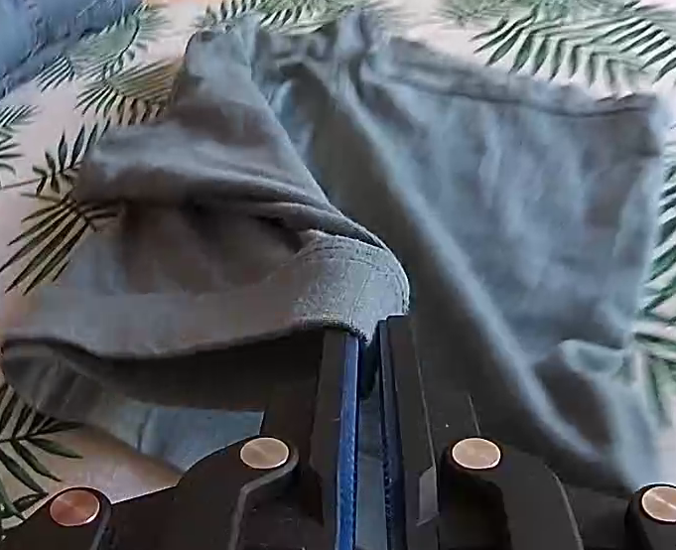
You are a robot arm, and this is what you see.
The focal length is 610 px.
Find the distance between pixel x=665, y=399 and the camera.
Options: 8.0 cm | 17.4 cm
17.4 cm
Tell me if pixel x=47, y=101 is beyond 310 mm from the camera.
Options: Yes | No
Yes
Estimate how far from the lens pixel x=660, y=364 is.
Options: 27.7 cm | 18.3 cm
18.3 cm
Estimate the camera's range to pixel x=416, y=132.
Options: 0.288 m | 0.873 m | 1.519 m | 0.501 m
0.288 m
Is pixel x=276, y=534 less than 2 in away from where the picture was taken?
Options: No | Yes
No
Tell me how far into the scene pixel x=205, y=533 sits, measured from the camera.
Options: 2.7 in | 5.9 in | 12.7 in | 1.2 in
2.7 in
